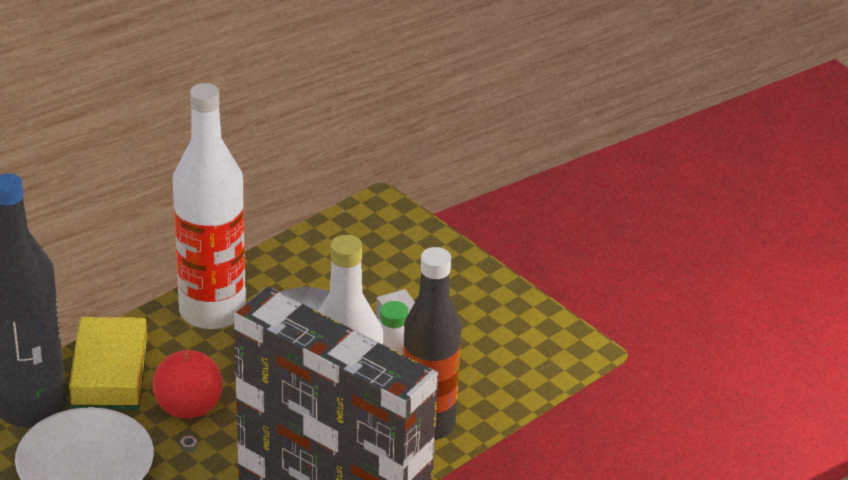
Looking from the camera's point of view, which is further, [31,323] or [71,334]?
[71,334]

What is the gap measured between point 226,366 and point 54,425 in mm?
210

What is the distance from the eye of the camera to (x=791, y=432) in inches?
92.65

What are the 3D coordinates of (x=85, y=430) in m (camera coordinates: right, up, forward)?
(-0.360, -0.202, 2.303)

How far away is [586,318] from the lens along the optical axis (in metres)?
2.488

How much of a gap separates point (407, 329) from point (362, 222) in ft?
1.257

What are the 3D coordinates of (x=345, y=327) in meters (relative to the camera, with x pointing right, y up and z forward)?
(-0.073, -0.082, 2.019)

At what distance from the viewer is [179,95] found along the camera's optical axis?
13.429ft

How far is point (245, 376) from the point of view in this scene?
2.071m

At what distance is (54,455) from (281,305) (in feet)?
1.269

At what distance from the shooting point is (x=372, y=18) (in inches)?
170.08

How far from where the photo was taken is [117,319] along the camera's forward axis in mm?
2403

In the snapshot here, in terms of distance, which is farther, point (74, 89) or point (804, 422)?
point (74, 89)

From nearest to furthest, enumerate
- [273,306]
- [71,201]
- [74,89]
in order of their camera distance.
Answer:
[273,306]
[71,201]
[74,89]

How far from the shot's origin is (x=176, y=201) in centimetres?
235.9

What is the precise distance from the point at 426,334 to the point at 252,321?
267 mm

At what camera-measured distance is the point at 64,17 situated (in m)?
4.285
